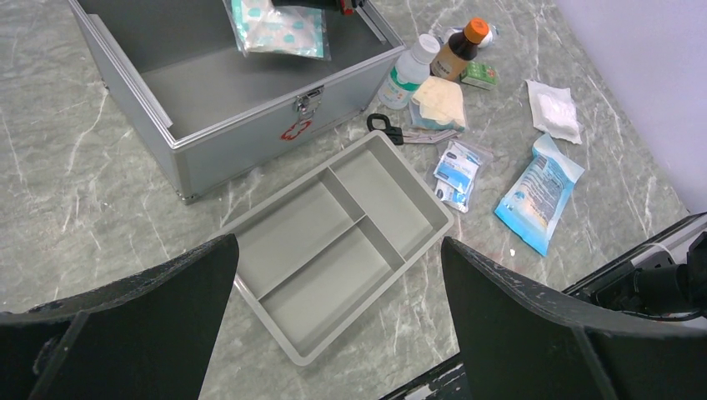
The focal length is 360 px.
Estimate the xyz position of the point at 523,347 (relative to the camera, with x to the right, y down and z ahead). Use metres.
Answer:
(0.037, 0.032, 0.078)

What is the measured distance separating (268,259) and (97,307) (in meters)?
0.294

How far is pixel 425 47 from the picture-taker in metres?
0.411

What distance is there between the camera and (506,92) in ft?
1.933

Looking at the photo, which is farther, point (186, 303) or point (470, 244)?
point (470, 244)

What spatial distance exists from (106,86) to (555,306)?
1.430 ft

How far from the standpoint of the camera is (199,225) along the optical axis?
1.166 feet

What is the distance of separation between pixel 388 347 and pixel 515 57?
1.779 feet

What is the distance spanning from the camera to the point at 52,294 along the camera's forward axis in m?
0.297

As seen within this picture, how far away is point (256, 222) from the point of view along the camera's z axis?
37.4 cm

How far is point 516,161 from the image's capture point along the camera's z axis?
1.766 ft

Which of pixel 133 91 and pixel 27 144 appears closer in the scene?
pixel 133 91

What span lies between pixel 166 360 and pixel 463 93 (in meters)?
0.549

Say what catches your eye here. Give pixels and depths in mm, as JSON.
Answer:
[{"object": "soft blue packet", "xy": [538, 192], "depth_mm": 511}, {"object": "white bottle", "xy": [406, 73], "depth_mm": 438}, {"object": "shallow grey tray", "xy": [288, 242], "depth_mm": 378}, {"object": "brown bottle", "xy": [458, 54], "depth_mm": 485}]

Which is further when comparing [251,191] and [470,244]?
[470,244]

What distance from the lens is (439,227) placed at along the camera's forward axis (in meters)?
0.433

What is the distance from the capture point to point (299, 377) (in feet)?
1.106

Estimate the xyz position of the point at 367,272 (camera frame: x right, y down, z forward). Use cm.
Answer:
(1.6, 7.8, 39.6)
